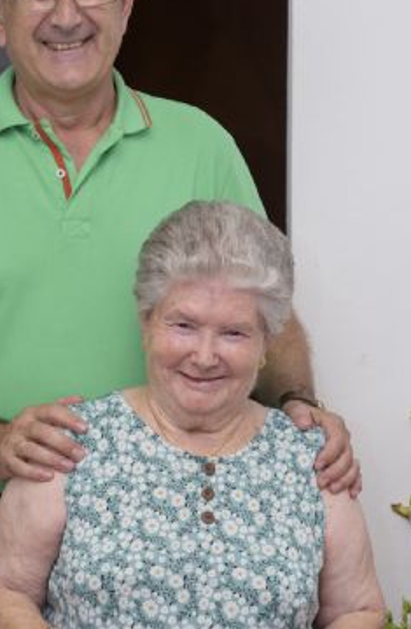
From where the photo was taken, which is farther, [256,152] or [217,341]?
[256,152]

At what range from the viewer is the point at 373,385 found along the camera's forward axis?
288 centimetres

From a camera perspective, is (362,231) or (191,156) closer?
(191,156)

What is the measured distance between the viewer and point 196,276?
6.60ft

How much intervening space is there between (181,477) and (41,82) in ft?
2.11

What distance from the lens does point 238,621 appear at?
1988mm

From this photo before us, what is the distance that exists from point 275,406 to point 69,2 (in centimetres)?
67

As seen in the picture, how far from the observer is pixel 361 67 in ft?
9.21

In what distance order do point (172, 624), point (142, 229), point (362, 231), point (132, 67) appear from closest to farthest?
point (172, 624), point (142, 229), point (362, 231), point (132, 67)

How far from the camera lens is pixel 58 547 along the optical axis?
2.05 m

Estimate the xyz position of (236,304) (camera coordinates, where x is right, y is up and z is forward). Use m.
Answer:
(0.04, 0.01, 2.01)

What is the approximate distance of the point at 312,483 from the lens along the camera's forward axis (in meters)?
2.10

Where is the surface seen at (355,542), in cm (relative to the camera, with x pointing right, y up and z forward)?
(20, -30, 212)

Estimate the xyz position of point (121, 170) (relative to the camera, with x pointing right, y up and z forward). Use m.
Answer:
(-0.12, 0.21, 2.36)

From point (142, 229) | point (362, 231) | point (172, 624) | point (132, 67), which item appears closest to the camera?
point (172, 624)

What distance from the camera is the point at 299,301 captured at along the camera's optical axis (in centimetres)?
286

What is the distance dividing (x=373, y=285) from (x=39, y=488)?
1.01 m

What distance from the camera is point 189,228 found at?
2030 mm

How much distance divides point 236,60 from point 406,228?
2066mm

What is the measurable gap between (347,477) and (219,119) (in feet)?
9.16

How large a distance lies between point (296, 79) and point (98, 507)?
1.08 metres

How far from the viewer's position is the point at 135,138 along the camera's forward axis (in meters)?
2.38
